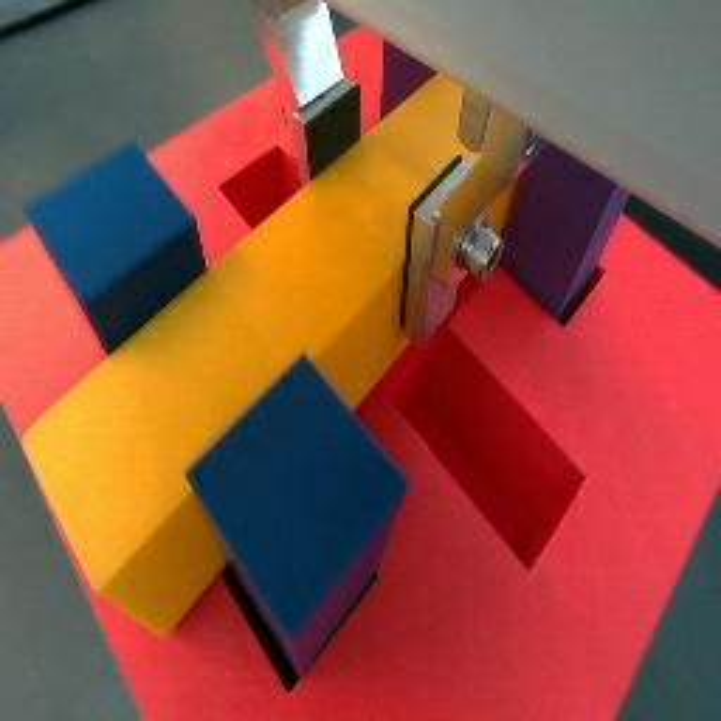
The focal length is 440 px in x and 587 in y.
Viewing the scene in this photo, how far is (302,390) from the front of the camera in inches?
3.63

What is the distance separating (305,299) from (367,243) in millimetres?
23

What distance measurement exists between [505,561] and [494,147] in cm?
9.0

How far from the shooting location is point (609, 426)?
0.506ft

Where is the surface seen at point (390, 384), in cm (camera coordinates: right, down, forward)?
(1.4, 0.7, 16.9)

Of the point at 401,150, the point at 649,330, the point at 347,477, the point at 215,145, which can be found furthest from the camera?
the point at 215,145

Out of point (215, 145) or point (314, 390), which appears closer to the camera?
point (314, 390)

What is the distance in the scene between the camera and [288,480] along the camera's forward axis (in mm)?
84

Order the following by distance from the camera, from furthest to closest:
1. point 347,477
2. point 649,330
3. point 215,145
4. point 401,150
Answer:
1. point 215,145
2. point 649,330
3. point 401,150
4. point 347,477

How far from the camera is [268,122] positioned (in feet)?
0.694

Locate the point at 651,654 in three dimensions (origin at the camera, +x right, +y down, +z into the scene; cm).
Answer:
(12.1, 8.9, 17.6)

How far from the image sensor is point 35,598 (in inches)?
6.68

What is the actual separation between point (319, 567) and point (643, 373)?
14.6 cm

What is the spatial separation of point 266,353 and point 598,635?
0.368ft

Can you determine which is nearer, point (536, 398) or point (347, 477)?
point (347, 477)

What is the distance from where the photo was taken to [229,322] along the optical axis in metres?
0.112

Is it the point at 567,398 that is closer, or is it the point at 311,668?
the point at 311,668

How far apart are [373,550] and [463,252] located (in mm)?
58

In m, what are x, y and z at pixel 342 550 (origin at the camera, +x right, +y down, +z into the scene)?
(-0.002, 0.026, 0.079)

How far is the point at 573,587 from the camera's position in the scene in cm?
13.1

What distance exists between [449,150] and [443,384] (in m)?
0.073

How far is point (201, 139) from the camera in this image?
20.4cm

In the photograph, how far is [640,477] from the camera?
0.147m
